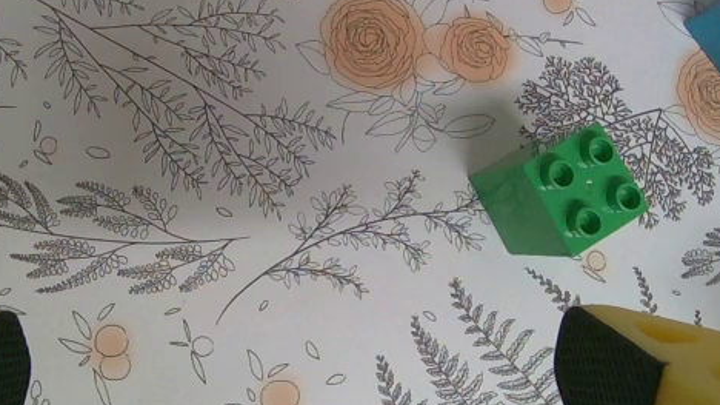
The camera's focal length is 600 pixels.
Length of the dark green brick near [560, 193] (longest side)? 4.7 cm
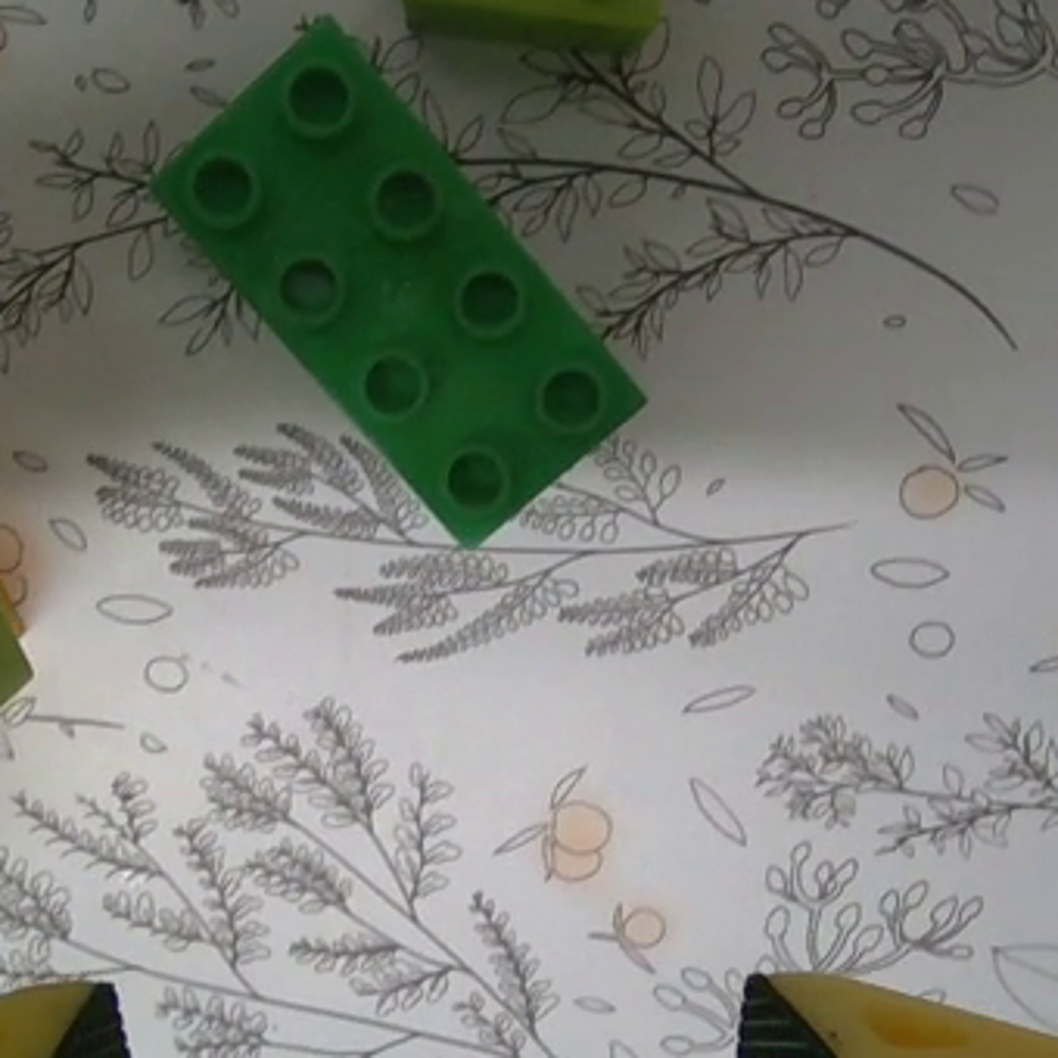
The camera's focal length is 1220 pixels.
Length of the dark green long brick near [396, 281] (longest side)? 6.2 cm
